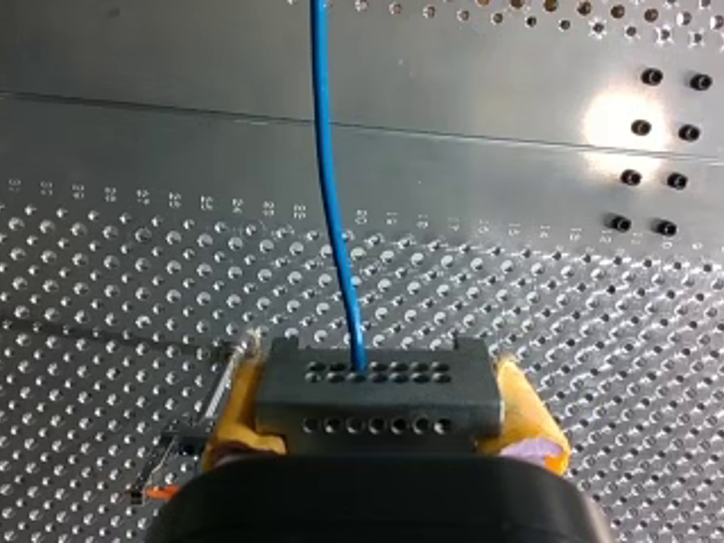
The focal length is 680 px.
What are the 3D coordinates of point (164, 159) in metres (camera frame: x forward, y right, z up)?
(0.430, -0.124, 0.070)

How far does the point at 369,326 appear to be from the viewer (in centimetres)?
46.2

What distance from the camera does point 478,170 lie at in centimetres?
43.2

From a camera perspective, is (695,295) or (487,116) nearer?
(487,116)

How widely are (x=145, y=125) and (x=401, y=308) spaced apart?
0.200 metres

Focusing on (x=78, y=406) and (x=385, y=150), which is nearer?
(x=385, y=150)

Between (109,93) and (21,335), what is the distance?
175mm

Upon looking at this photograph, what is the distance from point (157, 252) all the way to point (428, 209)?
0.589ft

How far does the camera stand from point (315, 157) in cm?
43.0

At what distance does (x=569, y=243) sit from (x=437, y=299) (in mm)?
93

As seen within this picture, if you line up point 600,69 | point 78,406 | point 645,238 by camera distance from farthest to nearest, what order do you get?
point 78,406, point 645,238, point 600,69

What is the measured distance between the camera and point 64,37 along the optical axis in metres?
0.410

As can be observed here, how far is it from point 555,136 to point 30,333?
1.208ft

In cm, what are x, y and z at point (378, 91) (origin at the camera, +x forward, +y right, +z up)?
(41.8, 1.0, 10.9)

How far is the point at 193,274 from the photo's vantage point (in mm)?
451

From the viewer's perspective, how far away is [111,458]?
1.610ft

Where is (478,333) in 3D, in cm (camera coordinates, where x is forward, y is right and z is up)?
(46.3, 8.0, -4.3)

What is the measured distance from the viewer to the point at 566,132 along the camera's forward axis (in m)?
0.425

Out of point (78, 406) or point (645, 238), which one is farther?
point (78, 406)

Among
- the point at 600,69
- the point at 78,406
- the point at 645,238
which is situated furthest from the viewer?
the point at 78,406

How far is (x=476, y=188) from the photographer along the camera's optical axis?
0.435 m

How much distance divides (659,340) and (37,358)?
16.75 inches

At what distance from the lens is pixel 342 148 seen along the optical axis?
42.8 centimetres
